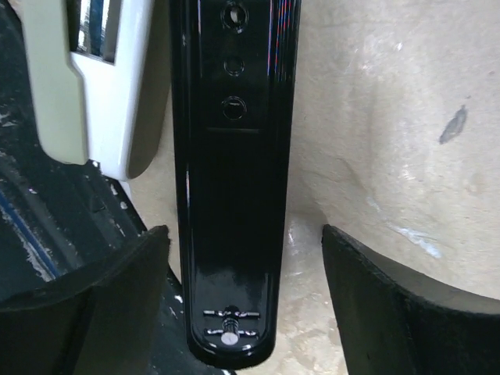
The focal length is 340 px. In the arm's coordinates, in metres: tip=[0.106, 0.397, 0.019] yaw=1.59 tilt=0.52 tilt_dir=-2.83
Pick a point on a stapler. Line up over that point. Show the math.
Stapler: at (95, 39)
Spot straight below the gripper: (243, 252)
Gap right in the image ≈ -0.046 m
Gap up in the image ≈ 0.084 m
Image right, in the arm's axes = (cos(yaw), sin(yaw)) = (cos(1.59), sin(1.59)) = (-0.019, 1.000)
Image up, in the arm's axes = (-sin(yaw), cos(yaw)) = (-1.000, -0.019)
Move = gap right * image right + gap up * image up = -0.046 * (-0.019, 1.000) + 0.084 * (-1.000, -0.019) = (-0.083, -0.048) m
Goal = tip + move = (0.106, 0.397) + (-0.083, -0.048) = (0.023, 0.349) m
Length of the move = sqrt((-0.083)^2 + (-0.048)^2) = 0.096 m
Already lined up (within 0.02 m)? 0.096 >= 0.02, so no
